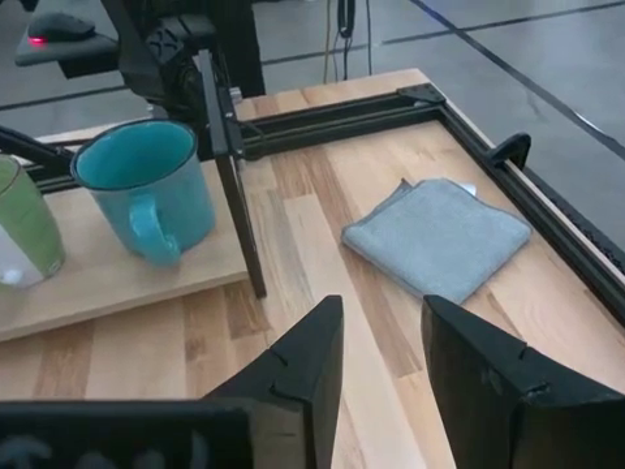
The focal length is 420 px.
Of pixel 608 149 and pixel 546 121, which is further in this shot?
pixel 546 121

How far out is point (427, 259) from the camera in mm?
434

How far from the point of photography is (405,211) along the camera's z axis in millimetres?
494

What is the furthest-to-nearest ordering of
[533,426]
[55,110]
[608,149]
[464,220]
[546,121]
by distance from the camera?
[55,110] > [546,121] > [608,149] > [464,220] > [533,426]

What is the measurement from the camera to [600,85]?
2.335 meters

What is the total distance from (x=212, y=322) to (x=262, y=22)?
3564 millimetres

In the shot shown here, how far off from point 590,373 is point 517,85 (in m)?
2.508

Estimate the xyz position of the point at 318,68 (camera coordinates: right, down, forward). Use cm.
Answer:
(4.3, -110.2, 280.6)

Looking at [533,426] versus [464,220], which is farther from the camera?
[464,220]

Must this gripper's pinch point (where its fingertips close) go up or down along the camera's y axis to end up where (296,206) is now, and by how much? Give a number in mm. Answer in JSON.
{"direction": "up", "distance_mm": 54}

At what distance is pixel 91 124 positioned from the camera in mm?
2501

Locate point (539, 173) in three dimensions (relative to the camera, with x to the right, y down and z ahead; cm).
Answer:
(103.8, -27.7, 185.3)

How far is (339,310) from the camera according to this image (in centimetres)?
9.3

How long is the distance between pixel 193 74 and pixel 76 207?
208 mm

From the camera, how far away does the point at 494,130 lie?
2125 mm

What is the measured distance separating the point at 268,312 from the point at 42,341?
22.4cm

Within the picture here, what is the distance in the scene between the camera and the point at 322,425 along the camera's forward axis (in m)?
0.071

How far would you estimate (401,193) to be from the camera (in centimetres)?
52.3

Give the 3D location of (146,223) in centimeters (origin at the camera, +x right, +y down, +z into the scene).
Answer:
(-14.0, -0.9, 36.7)

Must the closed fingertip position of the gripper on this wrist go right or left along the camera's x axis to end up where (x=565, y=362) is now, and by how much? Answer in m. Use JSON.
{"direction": "right", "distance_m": 0.208}

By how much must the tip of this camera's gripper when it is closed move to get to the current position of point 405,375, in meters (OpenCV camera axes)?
(0.065, 0.106, 0.260)

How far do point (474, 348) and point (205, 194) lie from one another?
390 millimetres

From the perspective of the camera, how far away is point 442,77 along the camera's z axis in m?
2.575

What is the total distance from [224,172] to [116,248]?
19.5 cm

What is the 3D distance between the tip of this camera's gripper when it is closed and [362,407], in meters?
0.277

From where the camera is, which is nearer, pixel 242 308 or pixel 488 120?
pixel 242 308

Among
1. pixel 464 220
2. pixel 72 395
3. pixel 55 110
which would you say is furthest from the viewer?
pixel 55 110
